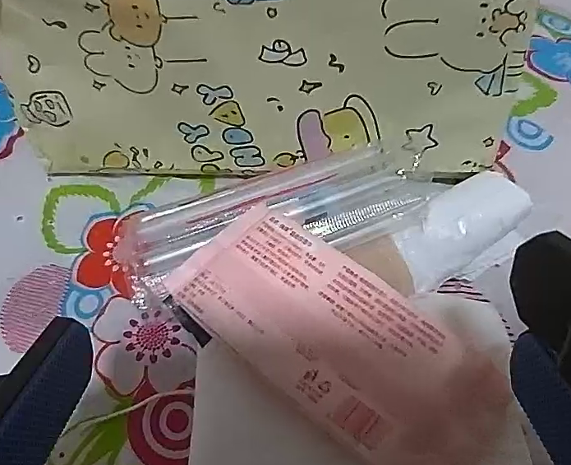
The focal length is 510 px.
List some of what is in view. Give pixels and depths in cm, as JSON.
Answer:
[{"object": "pink packet", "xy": [343, 336], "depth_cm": 12.2}]

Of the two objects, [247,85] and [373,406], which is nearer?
[373,406]

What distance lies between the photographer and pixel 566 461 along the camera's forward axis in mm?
69

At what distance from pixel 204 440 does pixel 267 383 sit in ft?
0.07

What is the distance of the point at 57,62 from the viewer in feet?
0.53

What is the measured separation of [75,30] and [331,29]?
85mm

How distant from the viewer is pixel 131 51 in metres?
0.15

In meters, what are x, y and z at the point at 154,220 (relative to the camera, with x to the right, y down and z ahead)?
(-0.042, -0.003, 0.160)

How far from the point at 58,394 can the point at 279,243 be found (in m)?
0.07

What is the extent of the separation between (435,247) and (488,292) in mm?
28

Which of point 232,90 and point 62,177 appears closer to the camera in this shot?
point 232,90

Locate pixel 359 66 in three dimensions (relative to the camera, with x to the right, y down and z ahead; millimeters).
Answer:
(25, -55, 160)

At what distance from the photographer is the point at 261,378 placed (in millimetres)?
125

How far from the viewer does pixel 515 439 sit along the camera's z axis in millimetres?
110

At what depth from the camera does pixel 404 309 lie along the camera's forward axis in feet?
0.41

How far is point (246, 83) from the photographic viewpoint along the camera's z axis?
0.17m

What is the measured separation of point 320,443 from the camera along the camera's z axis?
0.11m

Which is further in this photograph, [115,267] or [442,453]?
[115,267]
